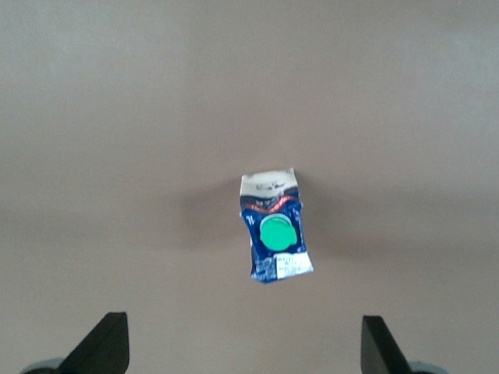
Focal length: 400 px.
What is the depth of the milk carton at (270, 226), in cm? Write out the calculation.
Real span ≈ 5.1 cm
Edges: (249, 230), (301, 221)
Span in pixels = √((301 - 249)² + (230 - 221)²) = 53 px
Distance = focal length · real span / span in pixels = 400 · 5.1 / 53 = 38.5 cm
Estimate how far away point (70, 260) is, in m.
0.582
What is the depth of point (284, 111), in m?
0.546
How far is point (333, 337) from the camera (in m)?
0.623
